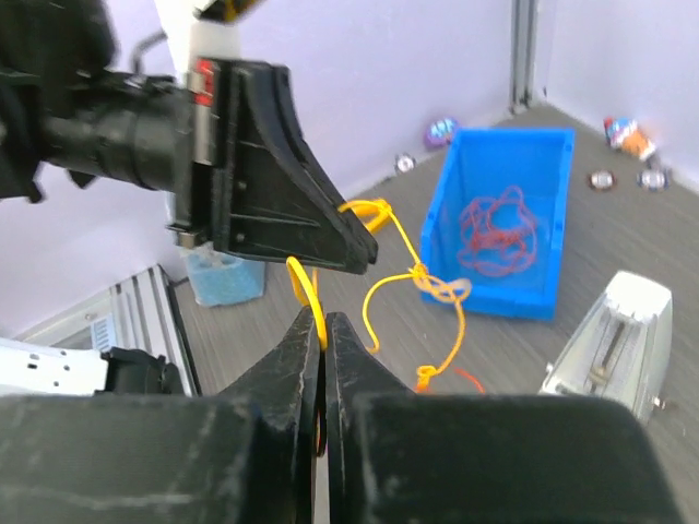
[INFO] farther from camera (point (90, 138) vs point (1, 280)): Point (1, 280)
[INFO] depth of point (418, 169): 795 millimeters
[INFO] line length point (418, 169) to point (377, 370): 732 millimeters
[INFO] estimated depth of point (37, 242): 676 millimeters
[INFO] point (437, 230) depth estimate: 573 millimeters
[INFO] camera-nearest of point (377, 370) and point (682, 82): Point (377, 370)
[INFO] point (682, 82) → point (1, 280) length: 984 millimeters
